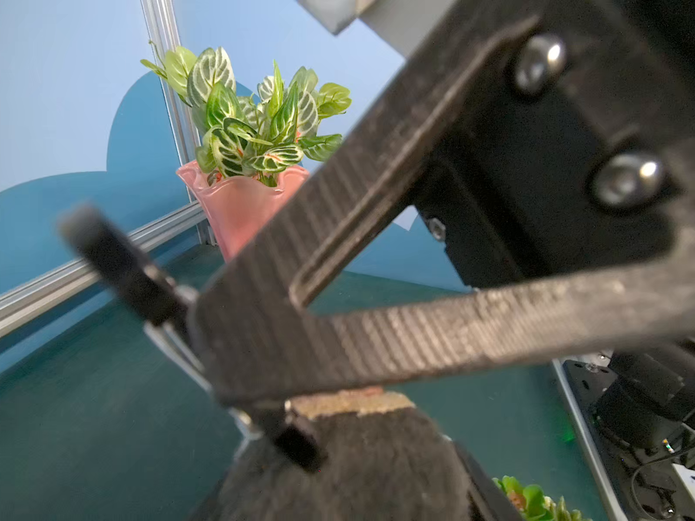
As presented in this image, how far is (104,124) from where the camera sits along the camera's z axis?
1.421 ft

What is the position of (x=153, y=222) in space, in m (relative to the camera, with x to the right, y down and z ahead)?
(-0.322, -0.057, 0.501)

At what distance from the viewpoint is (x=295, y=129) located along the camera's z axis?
29.4cm

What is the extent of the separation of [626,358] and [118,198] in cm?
68.9

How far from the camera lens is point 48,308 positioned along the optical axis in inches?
14.28

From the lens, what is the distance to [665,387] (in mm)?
262

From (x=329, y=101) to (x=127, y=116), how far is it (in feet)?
1.099

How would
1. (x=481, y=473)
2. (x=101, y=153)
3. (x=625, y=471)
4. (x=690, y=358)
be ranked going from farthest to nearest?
(x=101, y=153)
(x=625, y=471)
(x=690, y=358)
(x=481, y=473)

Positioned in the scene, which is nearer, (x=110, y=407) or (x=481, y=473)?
(x=481, y=473)

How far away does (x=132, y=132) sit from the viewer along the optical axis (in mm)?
469

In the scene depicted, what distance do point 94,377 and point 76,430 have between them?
0.206 ft

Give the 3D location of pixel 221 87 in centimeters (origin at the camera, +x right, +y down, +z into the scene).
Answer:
(-11.5, -14.8, 28.0)

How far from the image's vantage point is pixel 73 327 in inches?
16.21

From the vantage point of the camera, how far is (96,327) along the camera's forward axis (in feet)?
1.350

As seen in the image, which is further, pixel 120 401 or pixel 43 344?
pixel 43 344

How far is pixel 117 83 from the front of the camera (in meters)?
0.439

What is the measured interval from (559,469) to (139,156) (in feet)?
2.284

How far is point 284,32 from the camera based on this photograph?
0.464 metres

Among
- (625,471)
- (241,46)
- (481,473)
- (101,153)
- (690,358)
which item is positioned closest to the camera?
(481,473)

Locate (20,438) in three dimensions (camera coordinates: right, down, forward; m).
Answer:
(-0.319, 0.163, 0.289)

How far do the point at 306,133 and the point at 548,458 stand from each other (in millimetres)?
425

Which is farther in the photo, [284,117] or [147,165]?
[147,165]

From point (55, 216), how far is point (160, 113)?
21.7cm
